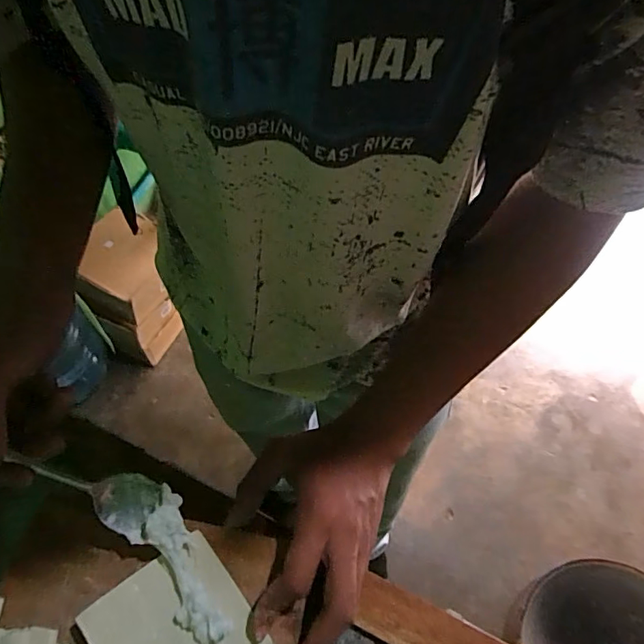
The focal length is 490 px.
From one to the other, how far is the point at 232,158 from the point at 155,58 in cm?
5.4

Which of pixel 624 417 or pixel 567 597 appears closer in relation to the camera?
pixel 567 597

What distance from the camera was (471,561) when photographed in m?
1.144

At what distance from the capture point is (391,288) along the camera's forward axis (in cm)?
37.8

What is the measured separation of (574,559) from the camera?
1142 millimetres

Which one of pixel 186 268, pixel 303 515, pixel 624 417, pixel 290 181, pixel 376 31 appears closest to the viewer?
pixel 376 31

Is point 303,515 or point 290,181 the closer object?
point 290,181

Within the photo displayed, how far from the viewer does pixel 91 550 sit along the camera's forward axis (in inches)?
13.28

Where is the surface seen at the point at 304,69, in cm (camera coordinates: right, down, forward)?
(-0.8, -10.2, 20.9)

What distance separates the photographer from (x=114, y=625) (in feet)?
1.001

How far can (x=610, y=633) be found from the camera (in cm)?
105.3

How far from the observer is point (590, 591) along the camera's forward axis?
3.619ft

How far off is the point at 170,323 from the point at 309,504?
1092 mm

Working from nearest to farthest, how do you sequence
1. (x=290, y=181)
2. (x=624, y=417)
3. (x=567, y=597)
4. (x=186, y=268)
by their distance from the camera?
(x=290, y=181) → (x=186, y=268) → (x=567, y=597) → (x=624, y=417)

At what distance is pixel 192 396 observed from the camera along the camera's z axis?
133.3 centimetres

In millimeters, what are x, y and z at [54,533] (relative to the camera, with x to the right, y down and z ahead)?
(-205, 162, 346)

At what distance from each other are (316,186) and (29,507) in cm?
32.8

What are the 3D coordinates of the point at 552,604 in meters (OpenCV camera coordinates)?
(0.516, 0.643, 1.088)

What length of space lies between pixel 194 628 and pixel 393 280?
28.0 cm

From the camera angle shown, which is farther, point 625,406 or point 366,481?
point 625,406

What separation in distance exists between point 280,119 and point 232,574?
0.294m

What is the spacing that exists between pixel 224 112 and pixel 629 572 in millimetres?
1338

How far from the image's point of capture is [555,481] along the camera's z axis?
1.250m
